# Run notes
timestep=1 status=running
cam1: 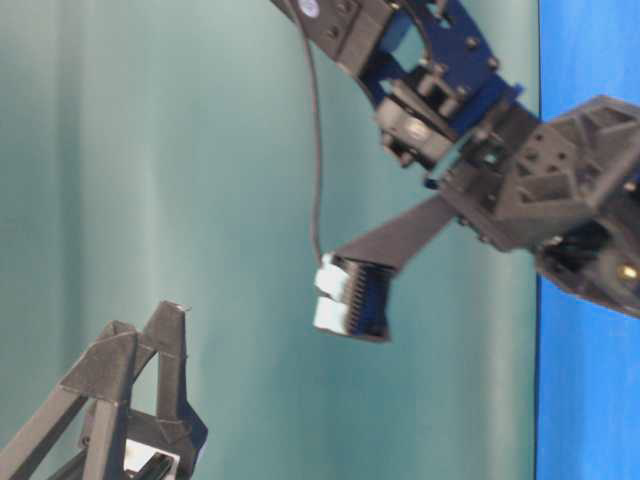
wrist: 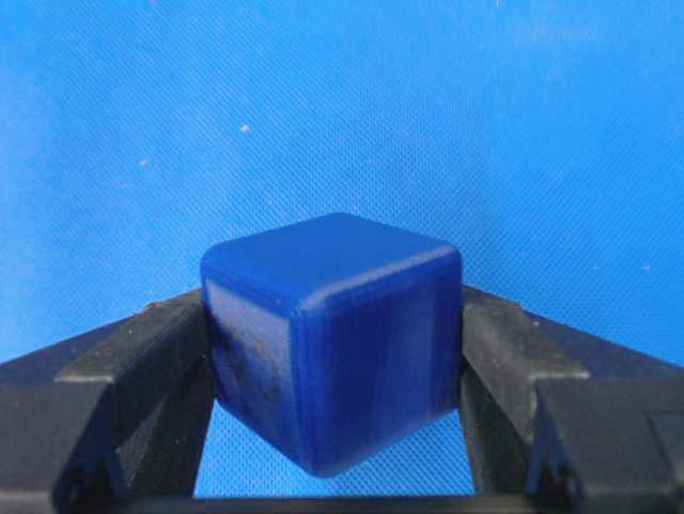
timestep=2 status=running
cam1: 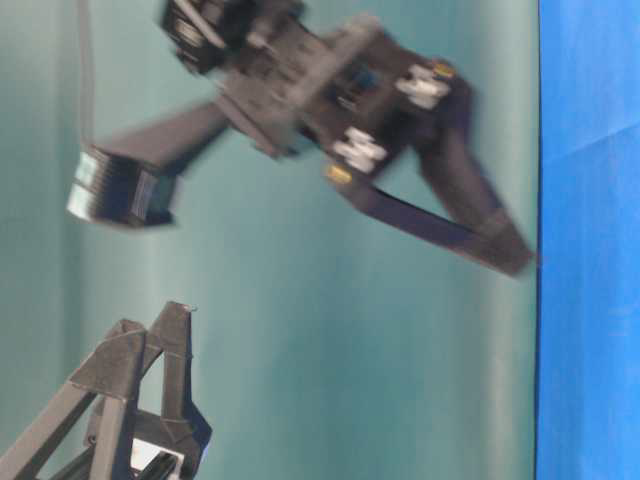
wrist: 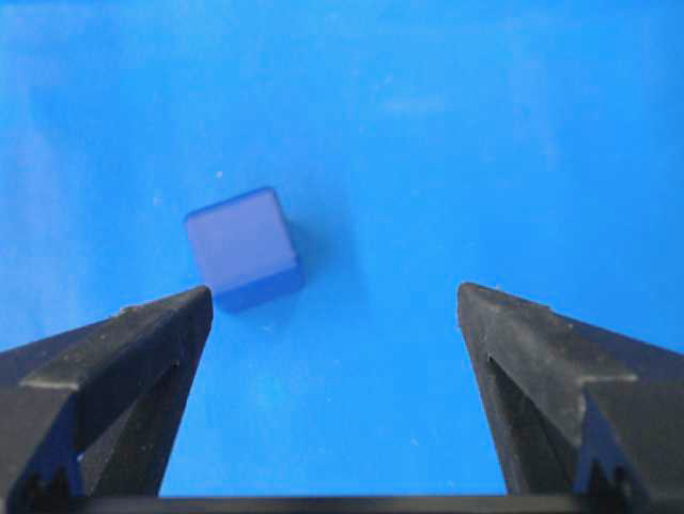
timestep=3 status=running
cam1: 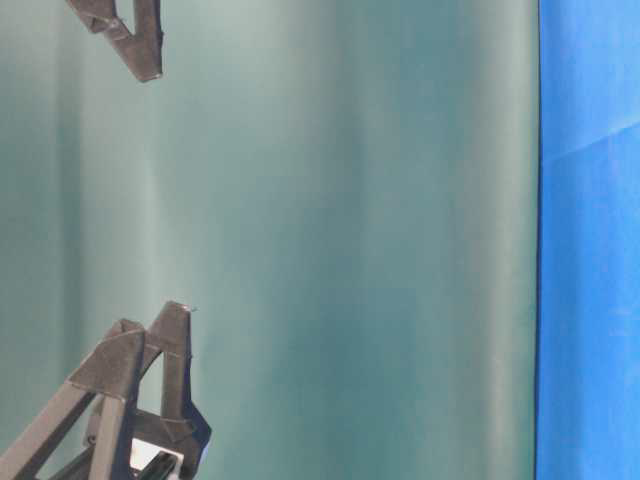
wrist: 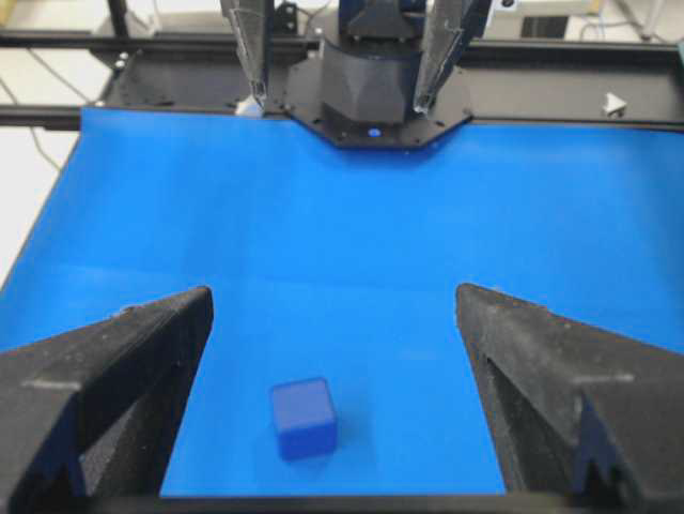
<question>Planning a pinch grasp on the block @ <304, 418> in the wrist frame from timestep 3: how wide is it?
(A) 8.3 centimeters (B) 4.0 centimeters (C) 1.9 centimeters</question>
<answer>B</answer>
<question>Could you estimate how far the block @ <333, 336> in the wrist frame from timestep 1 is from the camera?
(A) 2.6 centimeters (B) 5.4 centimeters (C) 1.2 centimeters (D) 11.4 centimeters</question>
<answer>D</answer>
